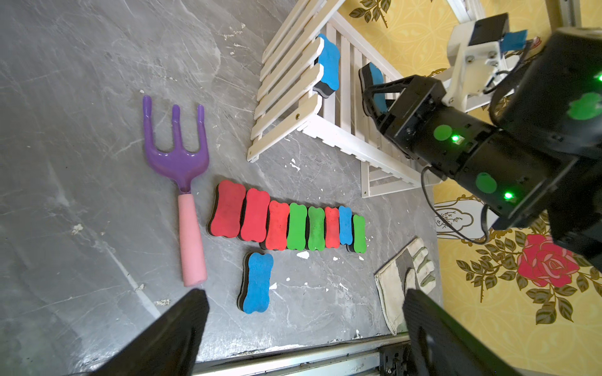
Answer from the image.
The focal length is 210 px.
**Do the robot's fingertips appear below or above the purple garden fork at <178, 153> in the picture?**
below

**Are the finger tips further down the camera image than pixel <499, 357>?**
no

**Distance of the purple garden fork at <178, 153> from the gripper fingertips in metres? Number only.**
0.254

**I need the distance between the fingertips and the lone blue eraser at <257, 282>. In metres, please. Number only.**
0.219

